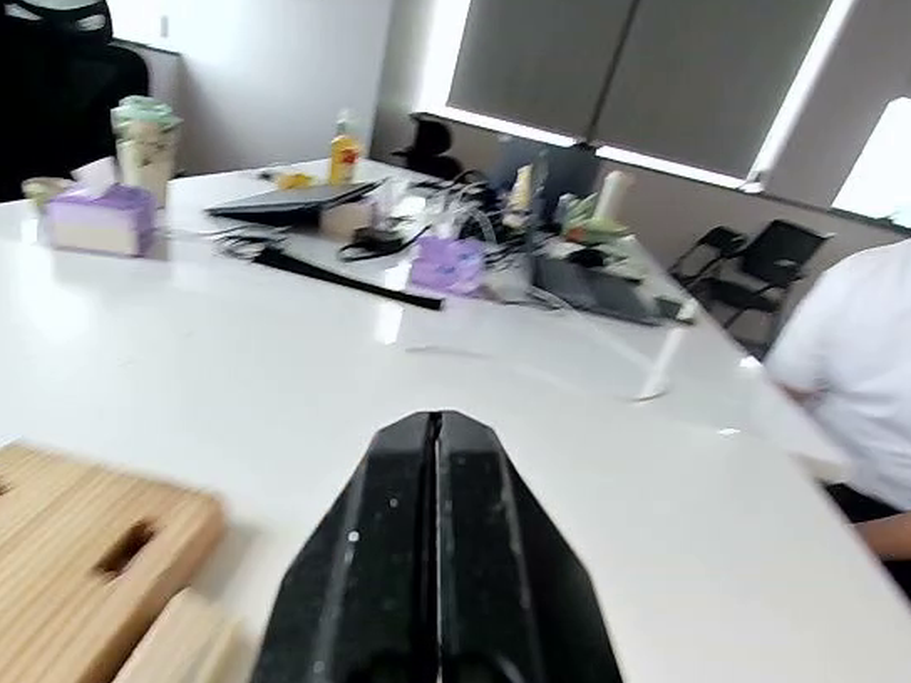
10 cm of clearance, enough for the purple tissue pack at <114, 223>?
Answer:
Yes.
